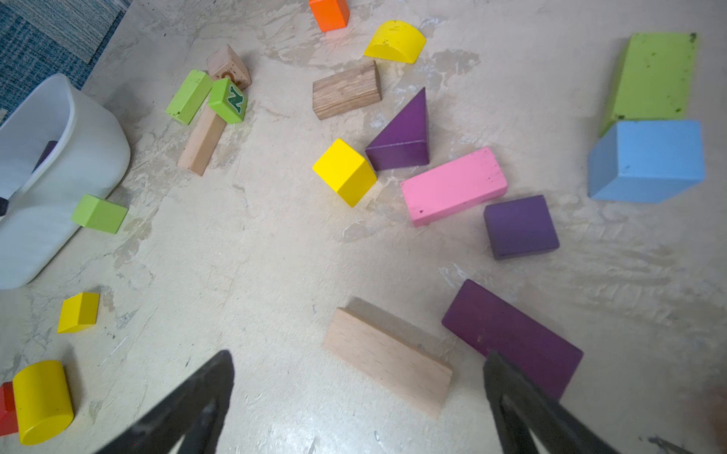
To reach the lime-green block at pixel x=655, y=68, does the plain wooden bar at pixel x=395, y=363 need to go left or right, judging by the image?
1) right
2) left
1
Horizontally in the image, is the lime-green block at pixel x=655, y=68 on the left or the right of the purple cube at pixel x=521, y=230?
1) left
2) right
2
How should the lime-green block at pixel x=655, y=68 be displaced, using the camera's left/right, up/down and forward/back directions, so that it sits where the pink bar at pixel x=463, y=183 is?
1) right: 10.4 cm, up: 5.9 cm, forward: 1.8 cm
2) left: 10.4 cm, up: 5.9 cm, forward: 1.8 cm
3) right: 10.4 cm, down: 5.9 cm, forward: 1.8 cm
4) left: 10.4 cm, down: 5.9 cm, forward: 1.8 cm
4
Is the pink bar at pixel x=463, y=183 narrow enough to fit between fingers with a 4.8 cm opening?
1) No
2) Yes
2
To be placed on the purple cube at pixel x=521, y=230, does the plain wooden bar at pixel x=395, y=363 have to go down or up in the frame?
1) down
2) up
2
